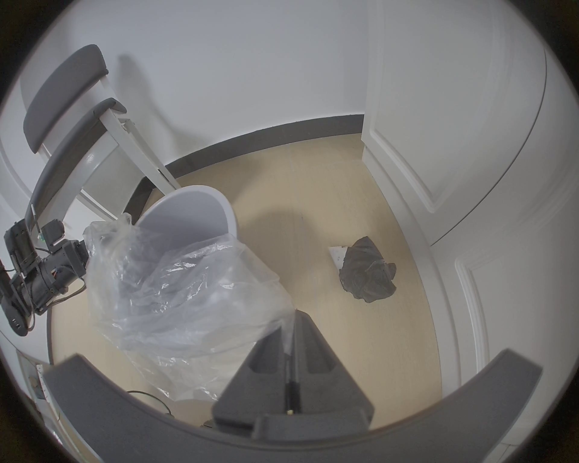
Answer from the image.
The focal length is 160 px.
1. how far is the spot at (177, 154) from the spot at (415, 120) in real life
34.2 in
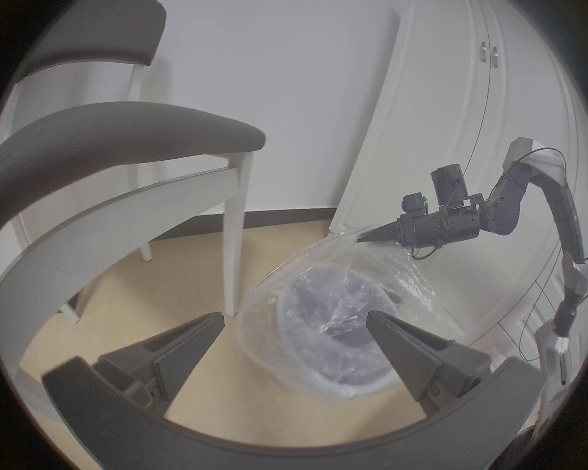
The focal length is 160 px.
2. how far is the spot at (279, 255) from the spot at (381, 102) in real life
29.9 in
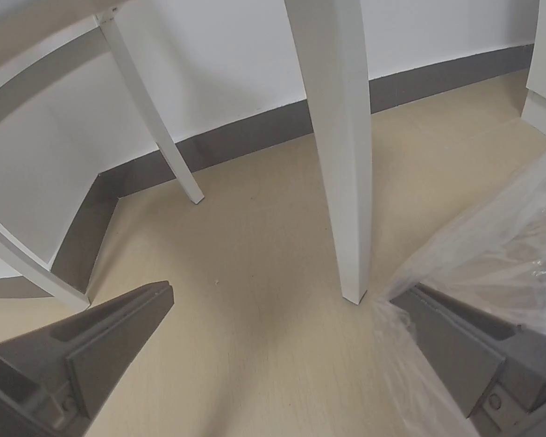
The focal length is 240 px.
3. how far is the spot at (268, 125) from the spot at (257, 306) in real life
15.2 in
